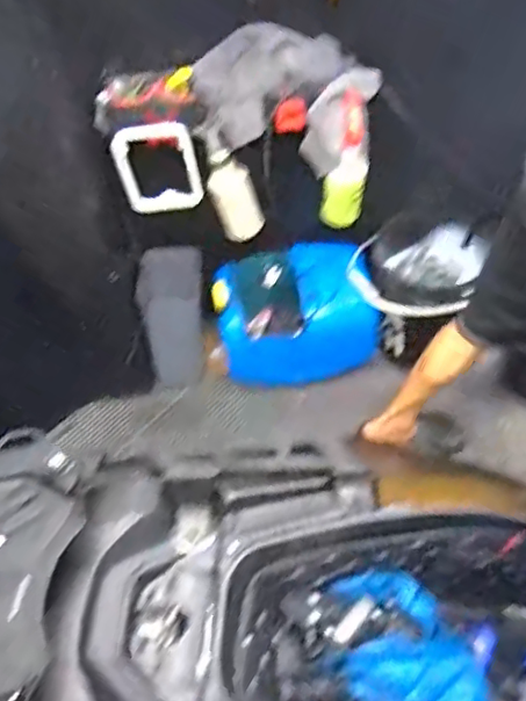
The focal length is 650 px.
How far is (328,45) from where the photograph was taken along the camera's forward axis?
1.328 m

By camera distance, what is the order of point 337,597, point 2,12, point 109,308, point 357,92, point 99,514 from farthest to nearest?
point 109,308
point 357,92
point 2,12
point 337,597
point 99,514

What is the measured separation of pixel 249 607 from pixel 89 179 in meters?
1.060

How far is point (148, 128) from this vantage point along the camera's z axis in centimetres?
137.5

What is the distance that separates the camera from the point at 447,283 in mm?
1770

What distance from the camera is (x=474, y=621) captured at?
834 mm

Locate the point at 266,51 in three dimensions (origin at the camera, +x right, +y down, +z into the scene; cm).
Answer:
(1.0, -62.0, 130.5)

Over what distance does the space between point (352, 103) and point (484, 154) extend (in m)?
0.519

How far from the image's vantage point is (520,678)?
810mm

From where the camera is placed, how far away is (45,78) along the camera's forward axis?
1.269 meters

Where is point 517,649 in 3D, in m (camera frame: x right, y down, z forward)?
(0.325, 0.376, 0.825)

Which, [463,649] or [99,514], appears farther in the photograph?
[463,649]

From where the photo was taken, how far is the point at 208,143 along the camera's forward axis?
1.370 metres

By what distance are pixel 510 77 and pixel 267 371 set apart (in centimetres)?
96.0

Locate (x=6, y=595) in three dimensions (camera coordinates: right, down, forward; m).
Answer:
(-0.230, 0.220, 0.615)

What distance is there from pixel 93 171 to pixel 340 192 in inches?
21.83

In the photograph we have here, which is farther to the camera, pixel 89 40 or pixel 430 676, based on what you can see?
pixel 89 40

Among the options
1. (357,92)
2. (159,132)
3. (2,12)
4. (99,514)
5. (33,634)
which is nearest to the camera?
(33,634)

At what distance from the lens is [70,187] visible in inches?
56.81

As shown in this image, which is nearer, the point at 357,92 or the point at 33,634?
the point at 33,634

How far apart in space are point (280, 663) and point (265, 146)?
104.1 cm

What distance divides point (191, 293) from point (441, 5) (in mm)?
915

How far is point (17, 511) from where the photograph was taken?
2.154 ft
